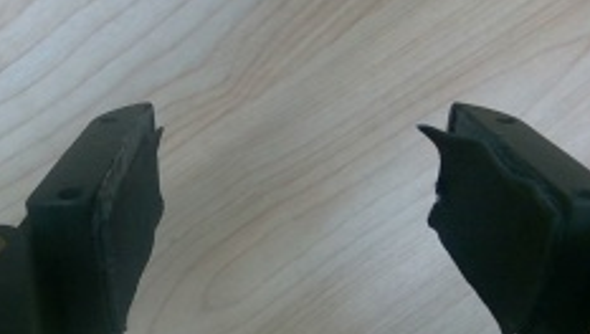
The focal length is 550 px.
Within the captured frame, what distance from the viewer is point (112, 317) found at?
0.267 ft

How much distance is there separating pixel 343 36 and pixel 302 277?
79 mm

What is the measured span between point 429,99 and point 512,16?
39 mm

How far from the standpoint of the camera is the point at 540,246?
82 mm

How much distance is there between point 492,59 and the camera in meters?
0.18

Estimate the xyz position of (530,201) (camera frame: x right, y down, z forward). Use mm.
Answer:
(35, 5, 84)

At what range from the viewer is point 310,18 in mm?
179

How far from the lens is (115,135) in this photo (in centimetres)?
9.6

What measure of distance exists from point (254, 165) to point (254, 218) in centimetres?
1.7

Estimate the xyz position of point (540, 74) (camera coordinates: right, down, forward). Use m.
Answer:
(0.080, -0.030, 0.184)

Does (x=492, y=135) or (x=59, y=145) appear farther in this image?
(x=59, y=145)

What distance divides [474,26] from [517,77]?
2.2 cm

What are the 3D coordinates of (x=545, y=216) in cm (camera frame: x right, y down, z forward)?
(3.6, 0.7, 8.1)

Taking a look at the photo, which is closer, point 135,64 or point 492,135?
point 492,135

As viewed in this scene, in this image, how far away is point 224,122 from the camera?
176 mm

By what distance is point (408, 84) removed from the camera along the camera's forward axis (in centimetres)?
18.1

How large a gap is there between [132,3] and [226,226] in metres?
0.08

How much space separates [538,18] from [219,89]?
107 mm

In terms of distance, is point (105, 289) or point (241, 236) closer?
point (105, 289)

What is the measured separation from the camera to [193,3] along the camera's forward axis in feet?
0.58

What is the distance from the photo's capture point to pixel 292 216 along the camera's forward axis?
0.18 m
